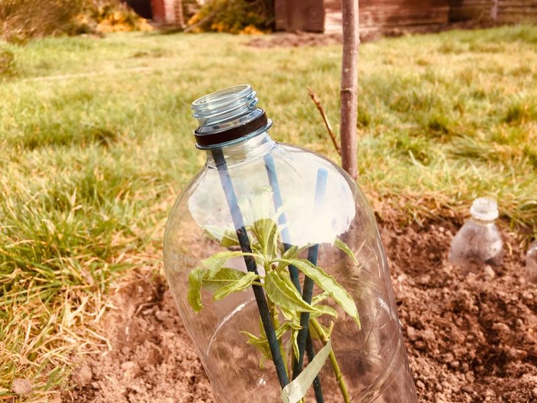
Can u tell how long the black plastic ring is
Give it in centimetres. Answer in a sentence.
The estimate for the length of the black plastic ring is 5.0 cm.

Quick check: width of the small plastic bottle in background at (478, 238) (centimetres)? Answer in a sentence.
The physical width of the small plastic bottle in background at (478, 238) comes out to 5.7 cm.

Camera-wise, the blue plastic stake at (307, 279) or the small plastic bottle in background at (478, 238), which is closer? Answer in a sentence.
Of the small plastic bottle in background at (478, 238) and the blue plastic stake at (307, 279), the one nearer the lens is the blue plastic stake.

